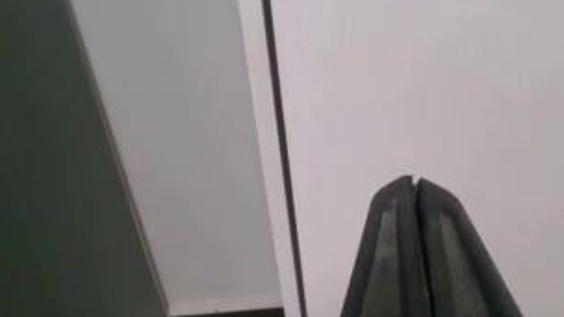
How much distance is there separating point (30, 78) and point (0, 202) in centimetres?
9.5

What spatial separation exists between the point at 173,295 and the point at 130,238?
0.107 m

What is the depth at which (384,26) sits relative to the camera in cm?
23.8

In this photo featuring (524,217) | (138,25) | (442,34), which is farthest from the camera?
(138,25)

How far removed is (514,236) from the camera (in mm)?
298

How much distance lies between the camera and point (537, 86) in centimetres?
25.1

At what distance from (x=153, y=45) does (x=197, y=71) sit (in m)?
0.039

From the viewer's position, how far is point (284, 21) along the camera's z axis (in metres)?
0.238

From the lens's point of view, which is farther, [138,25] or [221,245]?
[221,245]

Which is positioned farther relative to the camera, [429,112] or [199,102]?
[199,102]

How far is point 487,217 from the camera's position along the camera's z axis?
291 millimetres

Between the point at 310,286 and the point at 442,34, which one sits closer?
the point at 442,34

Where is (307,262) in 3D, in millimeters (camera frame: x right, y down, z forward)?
(14, 54, 311)

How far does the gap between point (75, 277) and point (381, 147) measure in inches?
11.06

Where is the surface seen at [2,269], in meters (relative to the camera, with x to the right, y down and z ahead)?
(-0.156, 0.064, 0.361)

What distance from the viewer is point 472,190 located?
0.922 ft

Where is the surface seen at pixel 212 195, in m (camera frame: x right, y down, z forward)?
(-0.064, 0.037, 0.594)

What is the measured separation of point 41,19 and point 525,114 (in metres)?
0.338

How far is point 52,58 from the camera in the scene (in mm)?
461

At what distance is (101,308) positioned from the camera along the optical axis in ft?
1.629

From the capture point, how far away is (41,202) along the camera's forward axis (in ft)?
1.367

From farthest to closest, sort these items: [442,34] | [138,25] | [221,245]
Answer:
[221,245] → [138,25] → [442,34]

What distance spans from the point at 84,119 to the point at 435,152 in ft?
1.078
